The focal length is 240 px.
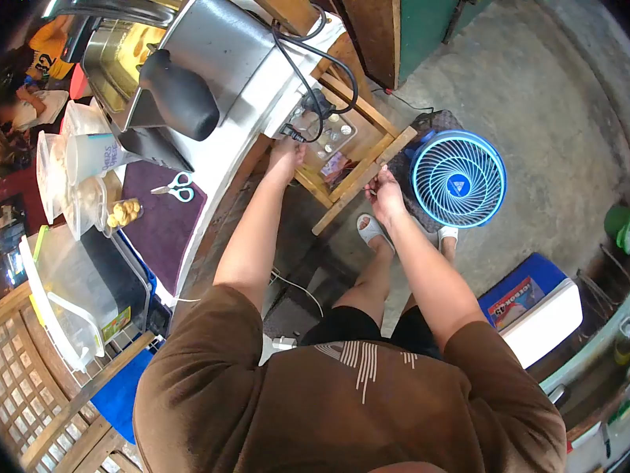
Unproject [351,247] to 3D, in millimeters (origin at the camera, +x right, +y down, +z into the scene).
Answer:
(183, 54, 1199)

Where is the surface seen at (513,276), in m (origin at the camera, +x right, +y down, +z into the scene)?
(1.231, 0.230, 1.114)

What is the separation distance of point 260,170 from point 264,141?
0.10m

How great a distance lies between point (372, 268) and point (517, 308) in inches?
30.12

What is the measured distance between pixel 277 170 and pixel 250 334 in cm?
27.7

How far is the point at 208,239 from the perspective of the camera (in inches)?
18.73

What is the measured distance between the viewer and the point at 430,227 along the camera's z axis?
654 millimetres

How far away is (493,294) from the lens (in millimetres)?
1091

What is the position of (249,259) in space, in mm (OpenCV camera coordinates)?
(-104, 36, 375)

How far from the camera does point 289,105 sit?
309 millimetres

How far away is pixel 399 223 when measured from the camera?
1.355 ft

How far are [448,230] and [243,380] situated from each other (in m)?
1.10

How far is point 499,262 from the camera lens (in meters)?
1.06

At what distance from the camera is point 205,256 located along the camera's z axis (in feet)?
1.75

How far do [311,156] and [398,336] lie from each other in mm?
539

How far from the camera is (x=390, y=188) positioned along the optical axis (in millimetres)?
444

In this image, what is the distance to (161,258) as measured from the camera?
46.2 cm
